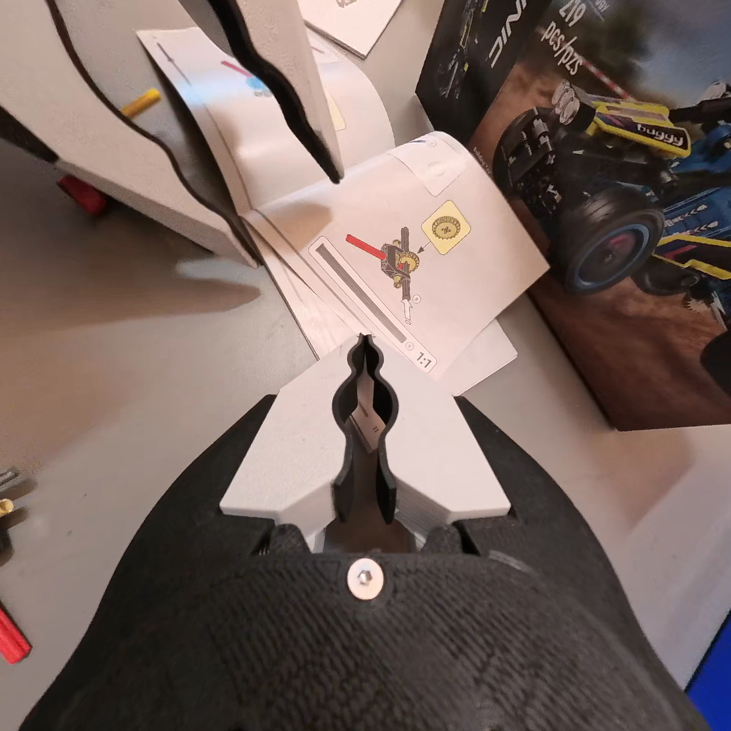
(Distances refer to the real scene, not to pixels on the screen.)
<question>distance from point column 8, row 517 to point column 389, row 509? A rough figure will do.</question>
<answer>13 cm</answer>
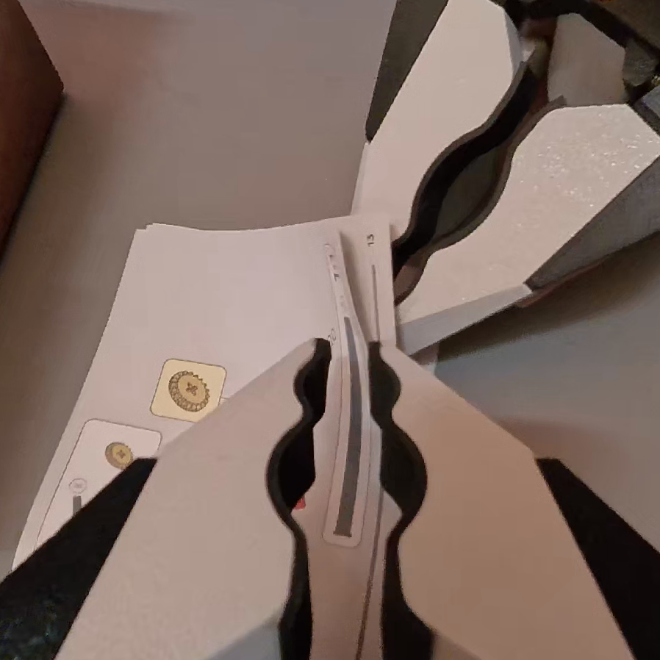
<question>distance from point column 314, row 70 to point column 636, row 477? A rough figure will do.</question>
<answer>19 cm</answer>
